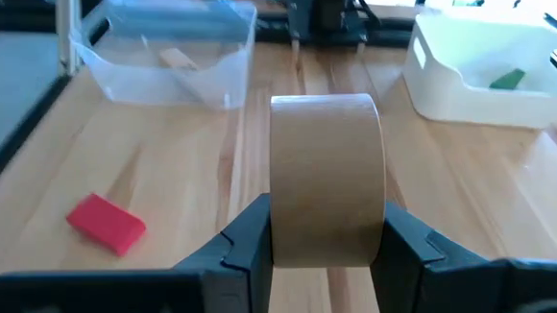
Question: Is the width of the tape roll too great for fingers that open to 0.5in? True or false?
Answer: true

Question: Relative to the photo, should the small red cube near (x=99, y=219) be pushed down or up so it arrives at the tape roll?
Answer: up

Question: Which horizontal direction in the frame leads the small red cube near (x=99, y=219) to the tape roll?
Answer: right

